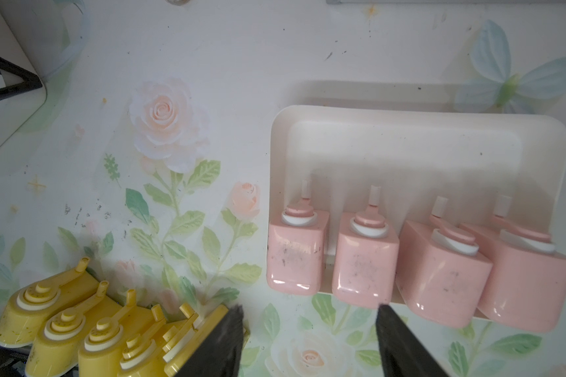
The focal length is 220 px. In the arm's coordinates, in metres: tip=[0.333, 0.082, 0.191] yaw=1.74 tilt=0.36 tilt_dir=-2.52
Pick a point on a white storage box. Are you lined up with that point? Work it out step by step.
White storage box: pixel (409, 146)
Spot straight below the gripper: (335, 210)
Offset right in the picture ≈ 0.082 m
Offset up in the picture ≈ 0.073 m
Picture right, in the arm's axes = (cos(yaw), sin(yaw)) = (cos(1.74), sin(1.74)) = (-0.168, 0.986)
Picture up, in the arm's axes = (-sin(yaw), cos(yaw)) = (-0.986, -0.168)
Move = offset right × picture right + offset up × picture up = 0.082 × (-0.168, 0.986) + 0.073 × (-0.986, -0.168) = (-0.086, 0.069) m
New position = tip + move = (0.333, 0.082) + (-0.086, 0.069) = (0.247, 0.151) m
Distance to move = √((-0.086)² + 0.069²) = 0.110 m
Lined up (within 0.02 m)? 0.110 ≥ 0.02, so no
